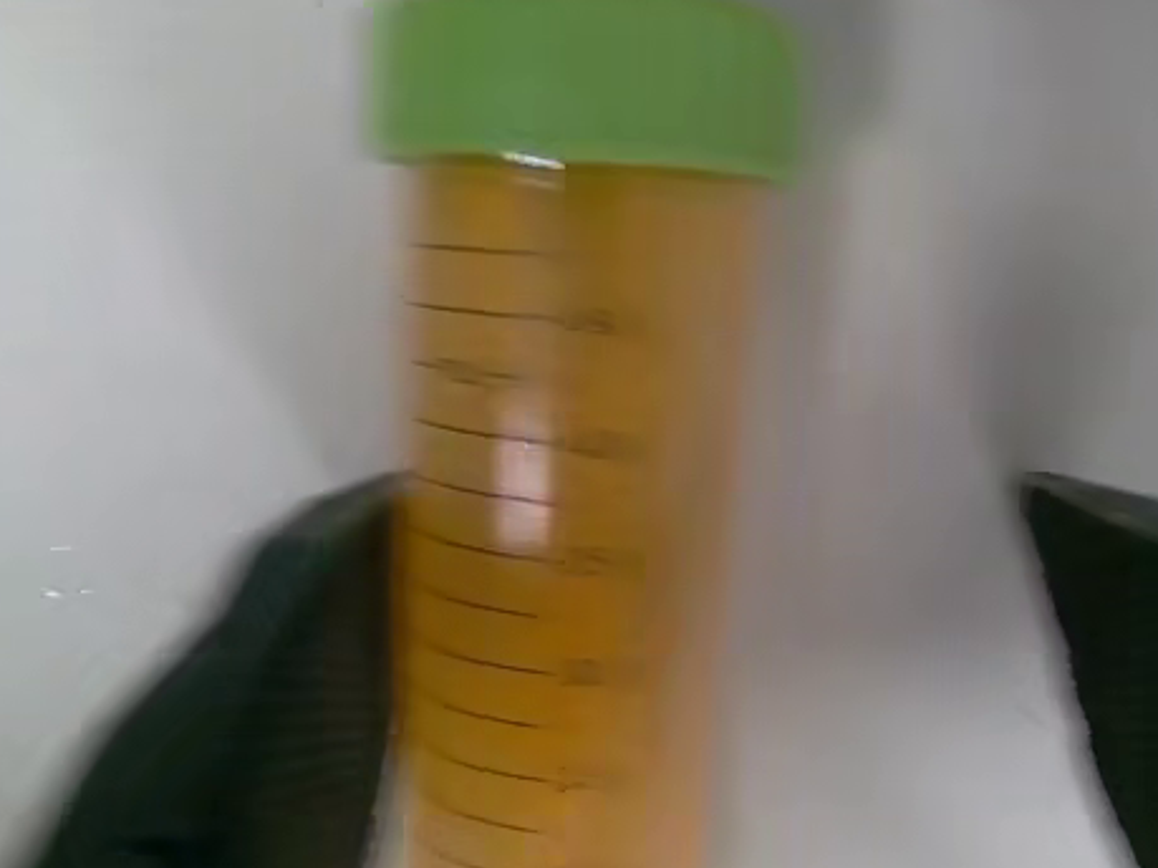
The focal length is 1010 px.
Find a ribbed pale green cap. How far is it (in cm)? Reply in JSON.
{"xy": [571, 71], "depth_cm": 6.7}
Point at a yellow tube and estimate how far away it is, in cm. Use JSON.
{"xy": [581, 288], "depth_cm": 7.1}
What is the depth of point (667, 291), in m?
0.074
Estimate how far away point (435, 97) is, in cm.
7.0
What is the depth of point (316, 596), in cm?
7.2
